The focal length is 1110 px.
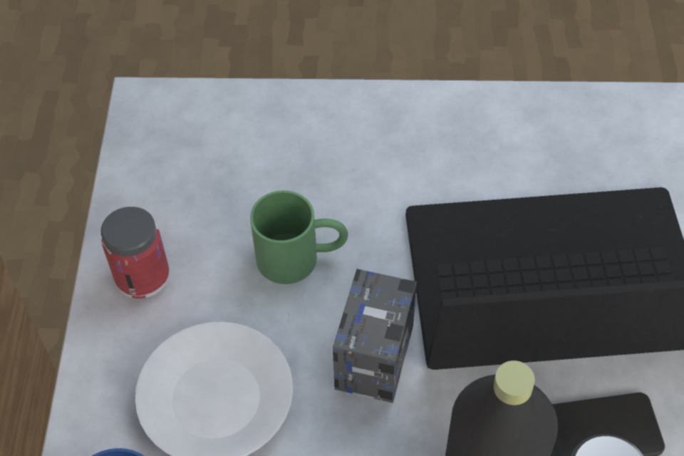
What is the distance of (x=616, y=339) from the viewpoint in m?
1.157

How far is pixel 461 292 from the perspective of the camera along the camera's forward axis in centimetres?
124.6

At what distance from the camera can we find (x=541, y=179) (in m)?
1.351

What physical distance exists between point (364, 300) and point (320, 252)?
16.3 cm

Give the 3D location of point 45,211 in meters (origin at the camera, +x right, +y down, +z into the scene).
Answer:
(-0.669, -0.038, 2.508)

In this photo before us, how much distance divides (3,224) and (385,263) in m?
1.451

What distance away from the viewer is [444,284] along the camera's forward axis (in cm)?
125.2

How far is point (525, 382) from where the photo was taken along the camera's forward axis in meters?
0.851

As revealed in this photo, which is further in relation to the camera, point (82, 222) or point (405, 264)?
point (82, 222)

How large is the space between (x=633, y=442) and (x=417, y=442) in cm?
22.2

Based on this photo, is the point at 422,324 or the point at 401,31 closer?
the point at 422,324

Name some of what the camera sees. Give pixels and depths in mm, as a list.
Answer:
- plate (214, 391): 1190 mm
- laptop (546, 261): 1268 mm

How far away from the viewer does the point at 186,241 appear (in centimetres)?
130.7

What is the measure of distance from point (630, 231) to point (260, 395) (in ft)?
1.537

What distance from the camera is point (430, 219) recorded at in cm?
130.5

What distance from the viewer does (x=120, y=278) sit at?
1228mm

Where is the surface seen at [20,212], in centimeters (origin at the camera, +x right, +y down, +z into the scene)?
(-72.7, -3.5, 250.6)

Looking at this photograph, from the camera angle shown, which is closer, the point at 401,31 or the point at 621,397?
the point at 621,397
